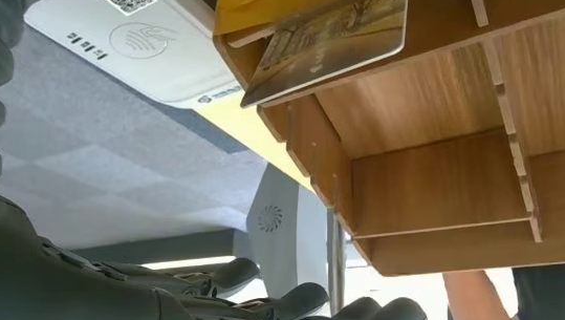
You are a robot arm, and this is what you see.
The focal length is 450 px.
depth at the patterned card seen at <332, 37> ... 14 centimetres
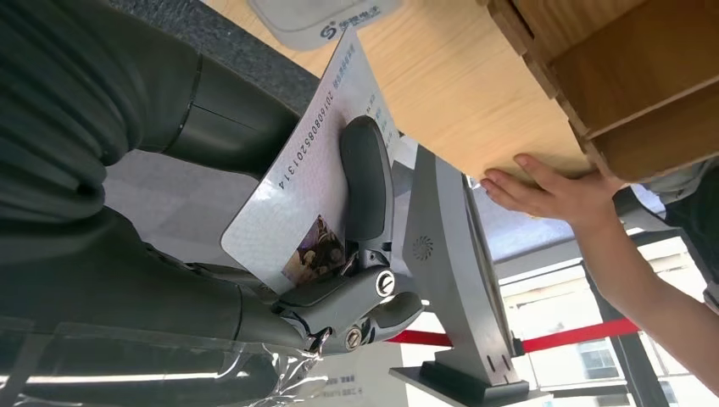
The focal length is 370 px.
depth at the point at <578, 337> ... 133 centimetres
